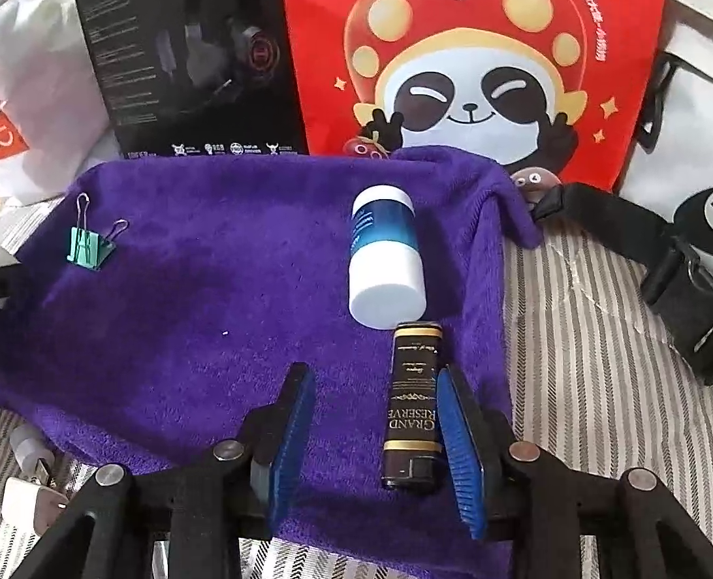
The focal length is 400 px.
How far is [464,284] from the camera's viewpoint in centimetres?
21.1

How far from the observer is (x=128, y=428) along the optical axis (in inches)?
6.70

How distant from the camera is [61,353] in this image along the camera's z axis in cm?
20.3

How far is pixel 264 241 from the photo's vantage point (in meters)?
0.249

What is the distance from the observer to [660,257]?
7.20 inches

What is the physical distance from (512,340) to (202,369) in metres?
0.158

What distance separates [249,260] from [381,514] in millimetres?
164

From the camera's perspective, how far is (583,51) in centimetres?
17.2

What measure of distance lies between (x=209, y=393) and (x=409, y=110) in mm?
197

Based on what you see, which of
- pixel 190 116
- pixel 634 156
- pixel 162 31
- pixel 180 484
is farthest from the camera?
pixel 190 116

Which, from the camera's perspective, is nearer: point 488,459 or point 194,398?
point 488,459

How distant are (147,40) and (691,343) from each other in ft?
1.399

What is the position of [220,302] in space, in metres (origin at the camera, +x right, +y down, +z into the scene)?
(-0.078, 0.008, 0.220)

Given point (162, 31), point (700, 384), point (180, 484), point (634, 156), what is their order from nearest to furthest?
point (180, 484)
point (700, 384)
point (634, 156)
point (162, 31)

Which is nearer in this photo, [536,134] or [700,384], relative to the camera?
[700,384]

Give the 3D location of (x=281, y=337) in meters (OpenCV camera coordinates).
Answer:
(-0.038, 0.025, 0.201)

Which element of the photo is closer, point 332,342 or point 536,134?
point 332,342

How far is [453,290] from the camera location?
0.688ft

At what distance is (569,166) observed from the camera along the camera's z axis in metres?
0.231

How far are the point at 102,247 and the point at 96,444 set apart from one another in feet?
0.562

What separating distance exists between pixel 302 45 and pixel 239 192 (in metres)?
0.110

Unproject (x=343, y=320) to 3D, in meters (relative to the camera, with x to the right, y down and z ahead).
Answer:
(-0.007, 0.016, 0.204)

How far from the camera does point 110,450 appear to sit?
0.129 metres
